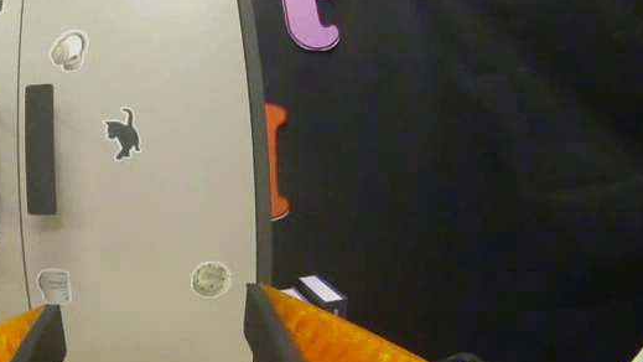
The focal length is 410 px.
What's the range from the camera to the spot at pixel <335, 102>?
98.7cm.

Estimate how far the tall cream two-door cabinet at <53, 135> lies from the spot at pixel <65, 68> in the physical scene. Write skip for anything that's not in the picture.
9.0cm.

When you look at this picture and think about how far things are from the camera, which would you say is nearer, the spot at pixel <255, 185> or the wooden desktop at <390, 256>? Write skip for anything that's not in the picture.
skip

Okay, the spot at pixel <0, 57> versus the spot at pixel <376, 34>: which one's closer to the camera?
The spot at pixel <0, 57>.

